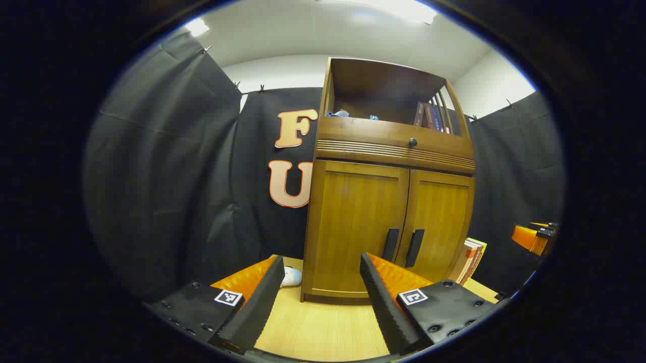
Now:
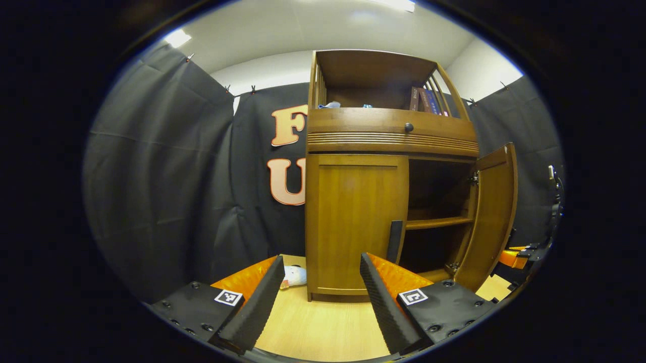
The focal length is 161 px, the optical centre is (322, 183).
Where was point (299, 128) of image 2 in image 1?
[303, 132]
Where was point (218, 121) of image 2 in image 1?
[224, 117]
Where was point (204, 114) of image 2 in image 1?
[211, 108]
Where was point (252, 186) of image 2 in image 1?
[251, 185]
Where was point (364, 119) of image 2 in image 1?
[371, 130]
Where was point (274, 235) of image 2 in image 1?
[268, 235]
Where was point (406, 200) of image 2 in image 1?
[403, 210]
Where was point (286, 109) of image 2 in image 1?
[293, 112]
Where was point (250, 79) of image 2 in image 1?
[260, 78]
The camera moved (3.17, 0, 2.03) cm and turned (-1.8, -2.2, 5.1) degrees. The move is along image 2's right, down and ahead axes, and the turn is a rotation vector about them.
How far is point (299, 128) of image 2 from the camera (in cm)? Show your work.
In image 1: (303, 132)
Lens distortion: too large to triangulate
Depth by eye ≈ 98.2 cm
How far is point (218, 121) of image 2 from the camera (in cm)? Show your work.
In image 1: (224, 117)
Lens distortion: too large to triangulate
Depth by eye ≈ 88.5 cm
